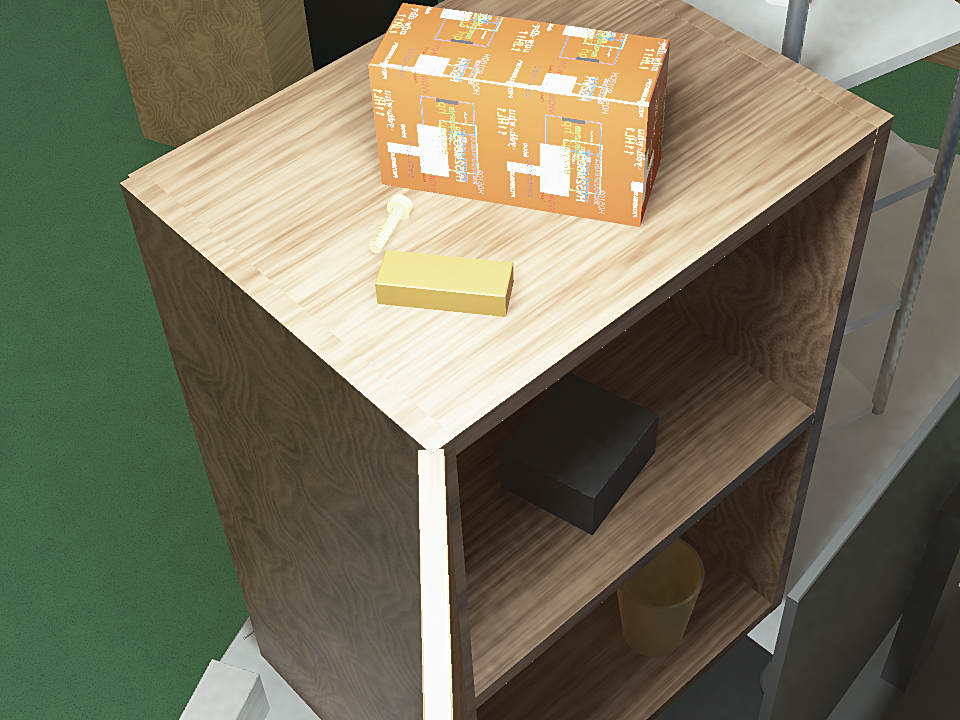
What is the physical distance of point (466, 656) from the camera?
943 millimetres

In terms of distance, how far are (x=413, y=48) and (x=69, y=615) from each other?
1.787m

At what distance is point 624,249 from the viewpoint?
34.06 inches

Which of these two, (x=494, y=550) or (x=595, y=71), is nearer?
(x=595, y=71)

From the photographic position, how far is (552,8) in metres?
1.036

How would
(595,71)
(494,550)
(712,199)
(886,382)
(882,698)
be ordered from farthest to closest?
(886,382), (882,698), (494,550), (712,199), (595,71)

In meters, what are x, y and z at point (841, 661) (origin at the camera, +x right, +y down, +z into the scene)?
(0.282, 0.235, 1.101)

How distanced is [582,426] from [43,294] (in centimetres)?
207.1

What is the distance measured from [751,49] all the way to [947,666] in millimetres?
657

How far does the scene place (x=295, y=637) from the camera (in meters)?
1.229

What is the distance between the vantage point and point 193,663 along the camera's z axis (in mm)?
2323

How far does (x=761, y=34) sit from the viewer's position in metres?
1.171

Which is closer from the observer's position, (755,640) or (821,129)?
(821,129)

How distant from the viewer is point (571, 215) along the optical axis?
88.6 centimetres

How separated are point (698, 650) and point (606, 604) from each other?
0.326 feet

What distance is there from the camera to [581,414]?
1.097 meters

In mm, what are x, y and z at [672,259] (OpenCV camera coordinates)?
(117, -61, 858)

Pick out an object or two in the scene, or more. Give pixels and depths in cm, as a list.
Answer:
- box [578,451]: 107.3 cm
- cup [661,588]: 135.3 cm
